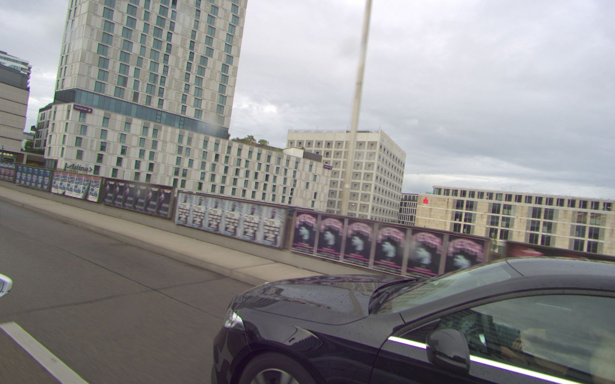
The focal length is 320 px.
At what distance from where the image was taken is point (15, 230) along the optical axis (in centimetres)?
718

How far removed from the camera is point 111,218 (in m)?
10.5

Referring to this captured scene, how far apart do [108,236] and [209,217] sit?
250 cm

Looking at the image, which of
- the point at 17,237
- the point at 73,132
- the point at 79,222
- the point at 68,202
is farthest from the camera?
the point at 73,132

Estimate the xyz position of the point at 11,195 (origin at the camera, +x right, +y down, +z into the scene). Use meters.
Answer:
(-12.43, -0.21, 13.22)

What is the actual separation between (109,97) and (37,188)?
77627 mm

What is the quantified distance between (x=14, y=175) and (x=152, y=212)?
11049 mm

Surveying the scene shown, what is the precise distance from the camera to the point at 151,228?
9280 mm

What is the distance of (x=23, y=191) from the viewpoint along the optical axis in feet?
48.0

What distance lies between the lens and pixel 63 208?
37.1ft

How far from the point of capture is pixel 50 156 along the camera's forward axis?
3065 inches

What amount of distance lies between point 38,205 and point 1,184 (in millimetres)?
7907

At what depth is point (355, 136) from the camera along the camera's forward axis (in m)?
6.85

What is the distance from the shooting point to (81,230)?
326 inches

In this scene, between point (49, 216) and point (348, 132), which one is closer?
point (348, 132)

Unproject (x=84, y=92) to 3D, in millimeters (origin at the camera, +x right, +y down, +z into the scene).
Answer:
(-53352, -24668, 74962)

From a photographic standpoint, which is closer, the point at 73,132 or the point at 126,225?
the point at 126,225

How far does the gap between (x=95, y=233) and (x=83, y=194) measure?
4232 mm

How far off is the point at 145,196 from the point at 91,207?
3385 mm

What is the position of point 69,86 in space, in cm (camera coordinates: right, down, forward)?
(-5785, -2652, 7621)

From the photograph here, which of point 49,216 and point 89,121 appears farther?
point 89,121

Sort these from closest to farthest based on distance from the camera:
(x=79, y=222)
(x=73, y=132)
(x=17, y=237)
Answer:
(x=17, y=237)
(x=79, y=222)
(x=73, y=132)

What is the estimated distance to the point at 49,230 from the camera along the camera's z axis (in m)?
7.77
